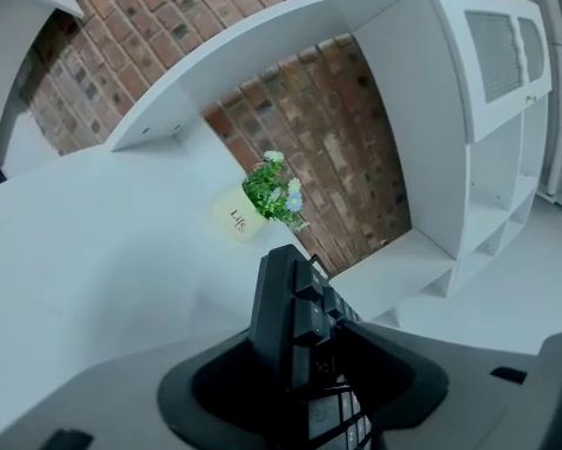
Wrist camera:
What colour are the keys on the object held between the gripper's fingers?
The keys are black.
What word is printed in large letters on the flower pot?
The word "Life" is printed on the pot.
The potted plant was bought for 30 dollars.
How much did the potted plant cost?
30 dollars
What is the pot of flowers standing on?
A white desktop
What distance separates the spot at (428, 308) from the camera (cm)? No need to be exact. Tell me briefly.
57 centimeters or so.
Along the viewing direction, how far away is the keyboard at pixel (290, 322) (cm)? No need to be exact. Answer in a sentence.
It's 8 centimeters away.
